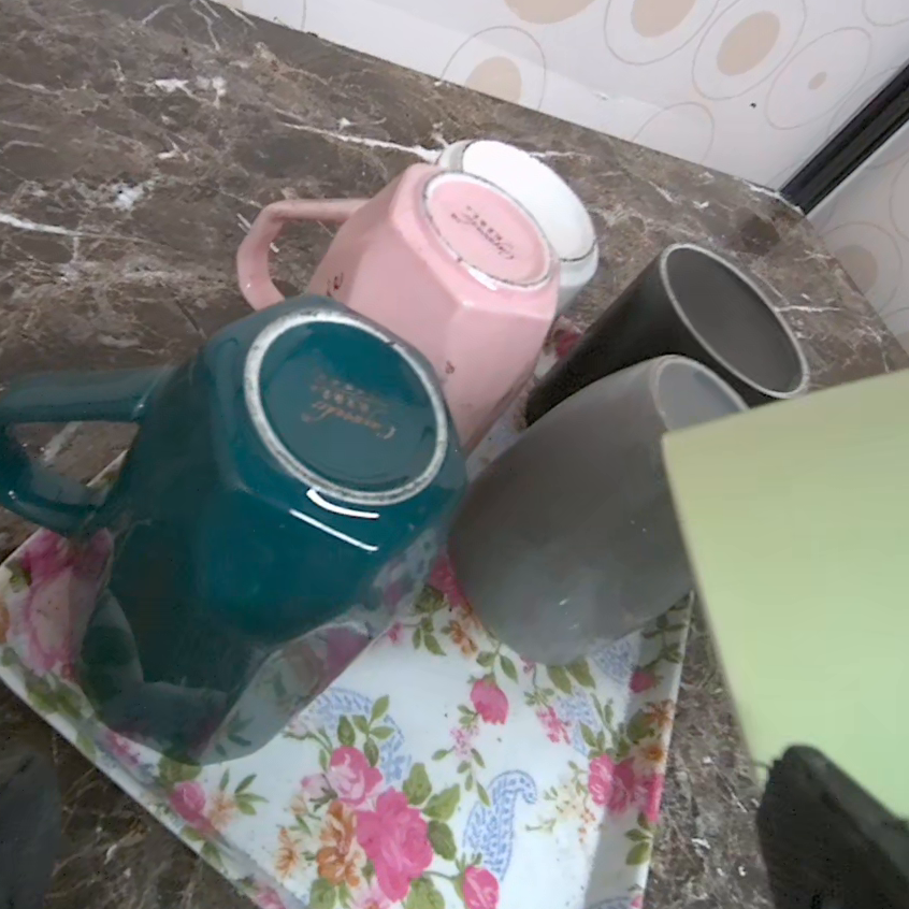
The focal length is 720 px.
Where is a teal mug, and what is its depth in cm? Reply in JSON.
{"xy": [259, 539], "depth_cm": 14.2}
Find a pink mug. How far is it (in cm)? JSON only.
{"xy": [438, 262], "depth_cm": 20.3}
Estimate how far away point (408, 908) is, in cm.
21.1
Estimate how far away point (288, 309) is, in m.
0.16
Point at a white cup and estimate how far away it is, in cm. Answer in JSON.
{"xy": [575, 235], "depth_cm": 31.5}
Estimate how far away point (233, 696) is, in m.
0.17
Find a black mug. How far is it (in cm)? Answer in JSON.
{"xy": [689, 307], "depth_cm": 29.7}
